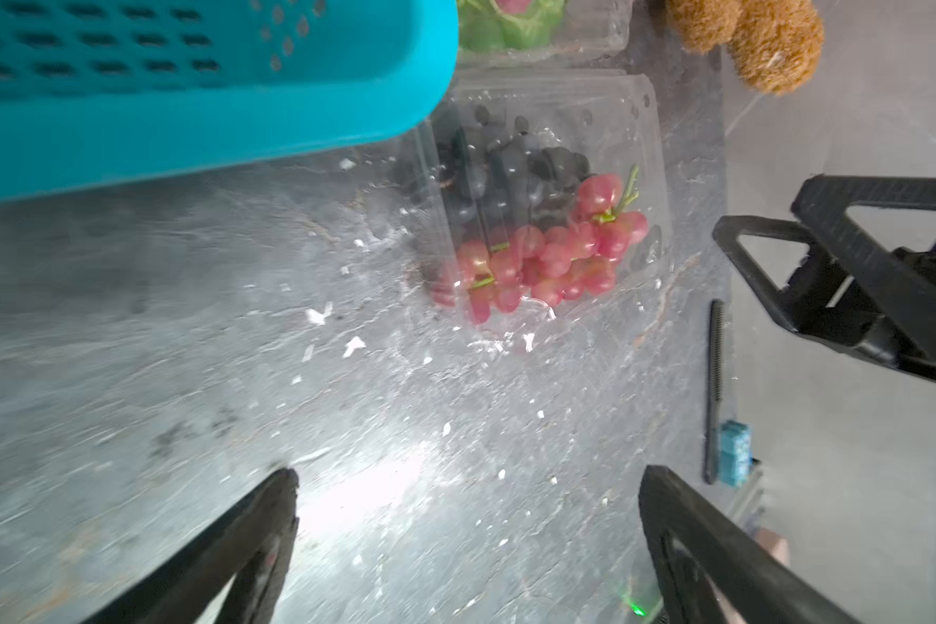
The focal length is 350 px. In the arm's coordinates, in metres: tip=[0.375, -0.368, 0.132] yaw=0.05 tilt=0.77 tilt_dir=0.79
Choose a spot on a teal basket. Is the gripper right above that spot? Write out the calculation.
Teal basket: pixel (101, 122)
Going straight down, the gripper lands at: (347, 400)
Offset right in the image ~ -0.073 m
Offset up in the image ~ 0.077 m
Image right, in the arm's axes = (cos(yaw), sin(yaw)) = (cos(0.05), sin(0.05)) = (0.999, 0.050)
Image up, in the arm's axes = (-sin(yaw), cos(yaw)) = (-0.050, 0.999)
Move = offset right * image right + offset up * image up = -0.073 * (0.999, 0.050) + 0.077 * (-0.050, 0.999) = (-0.077, 0.073) m
Goal = tip + move = (0.375, -0.368) + (-0.077, 0.073) = (0.298, -0.295) m
Distance to move = sqrt((-0.077)**2 + 0.073**2) = 0.106 m
Lined up (within 0.02 m)? 0.106 >= 0.02, so no
